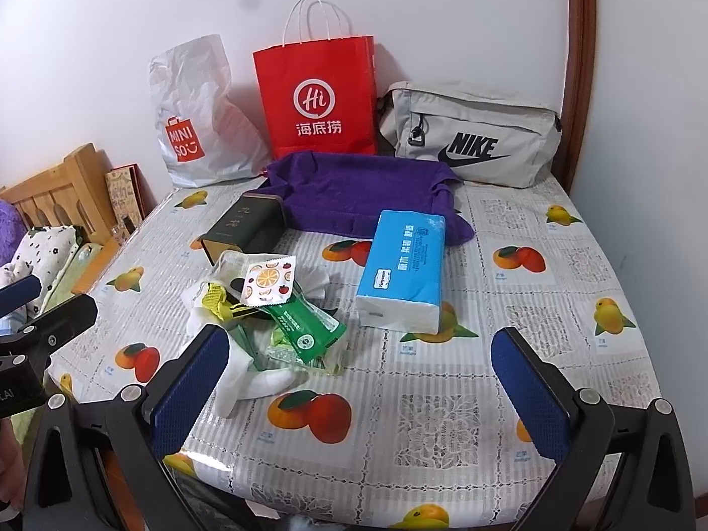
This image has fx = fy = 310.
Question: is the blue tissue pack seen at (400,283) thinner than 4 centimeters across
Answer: nope

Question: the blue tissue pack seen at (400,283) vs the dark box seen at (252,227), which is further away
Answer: The more distant is the dark box.

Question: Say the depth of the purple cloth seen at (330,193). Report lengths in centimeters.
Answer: Roughly 56.7 centimeters.

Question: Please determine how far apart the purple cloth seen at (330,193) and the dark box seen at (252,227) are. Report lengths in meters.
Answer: It's about 0.197 meters.

